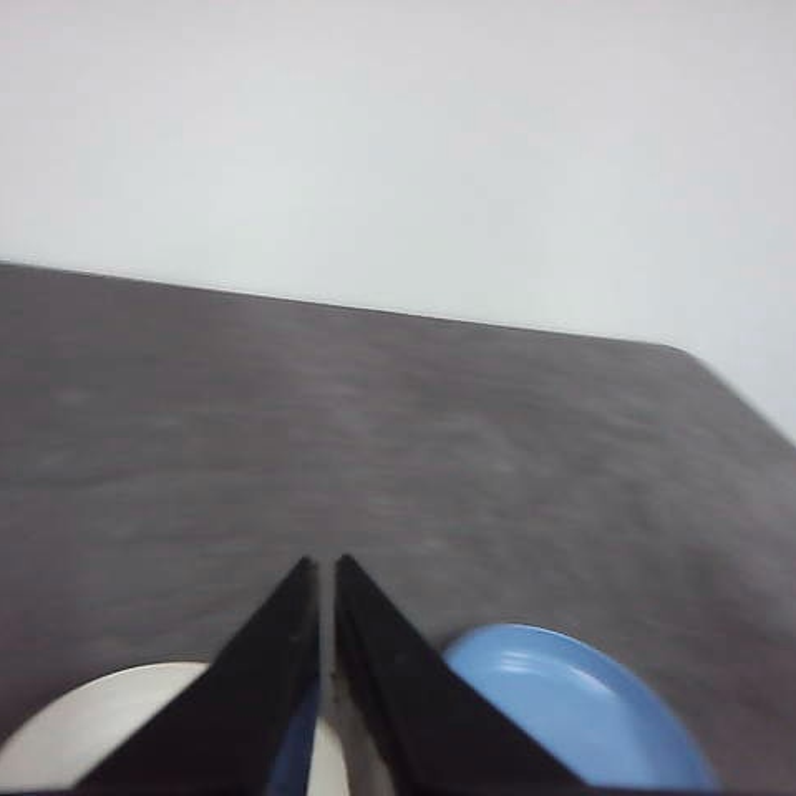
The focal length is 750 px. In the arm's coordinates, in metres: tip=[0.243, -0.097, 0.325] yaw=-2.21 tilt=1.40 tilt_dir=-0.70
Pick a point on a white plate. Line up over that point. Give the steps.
White plate: at (100, 738)
Going straight down, the gripper lands: below the picture
Offset right in the picture ≈ -0.031 m
Offset up in the picture ≈ 0.161 m
Picture right, in the arm's axes = (cos(yaw), sin(yaw)) = (cos(-2.21), sin(-2.21)) = (-0.597, -0.803)
Picture up, in the arm's axes = (-sin(yaw), cos(yaw)) = (0.803, -0.597)
Move = offset right * picture right + offset up * picture up = -0.031 * (-0.597, -0.803) + 0.161 * (0.803, -0.597) = (0.148, -0.071) m
New position = tip + move = (0.243, -0.097) + (0.148, -0.071) = (0.391, -0.168) m
Length of the move = sqrt(0.148^2 + (-0.071)^2) = 0.164 m
Already lined up (within 0.02 m)? 0.164 >= 0.02, so no
